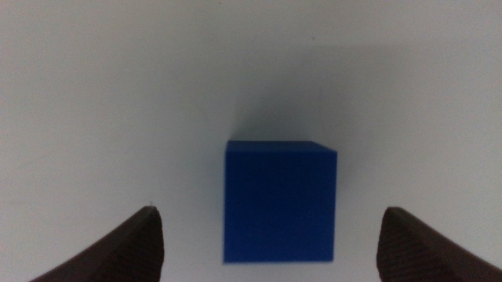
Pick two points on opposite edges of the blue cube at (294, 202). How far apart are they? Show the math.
Physical size: about 4.7 cm
Endpoints: (224, 201), (335, 203)
Size in the image = sqrt((335 - 224)^2 + (203 - 201)^2) = 111 px
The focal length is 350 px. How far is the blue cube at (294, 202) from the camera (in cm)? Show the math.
Distance from the camera = focal length * physical size / size in the image = 350 * 4.7 / 111 = 14.8 cm
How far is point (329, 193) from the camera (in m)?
0.15
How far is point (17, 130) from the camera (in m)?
0.19
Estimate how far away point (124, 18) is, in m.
0.19
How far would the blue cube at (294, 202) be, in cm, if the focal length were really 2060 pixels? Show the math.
Distance from the camera = focal length * physical size / size in the image = 2060 * 4.7 / 111 = 87.2 cm
